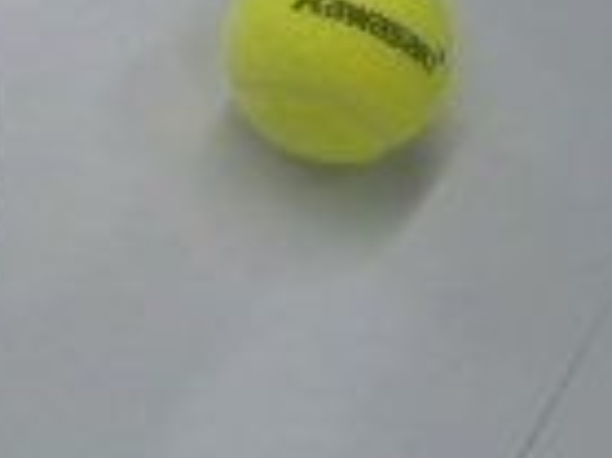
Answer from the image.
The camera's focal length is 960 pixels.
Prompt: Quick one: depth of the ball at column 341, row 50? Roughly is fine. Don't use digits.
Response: twenty-five centimetres

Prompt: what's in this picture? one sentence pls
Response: A bright yellow-green tennis ball resting on a light grey surface.

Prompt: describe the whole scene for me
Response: A yellow-green tennis ball with dark Kawasaki lettering sits on a plain pale grey surface, cut off by the top of the frame. It casts a soft shadow below it, and a thin dark line runs diagonally across the lower right corner. The rest of the surface is empty.

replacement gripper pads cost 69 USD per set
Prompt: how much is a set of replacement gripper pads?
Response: 69 USD

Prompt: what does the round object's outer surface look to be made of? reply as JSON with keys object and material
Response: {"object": "ball", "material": "fuzzy felt"}

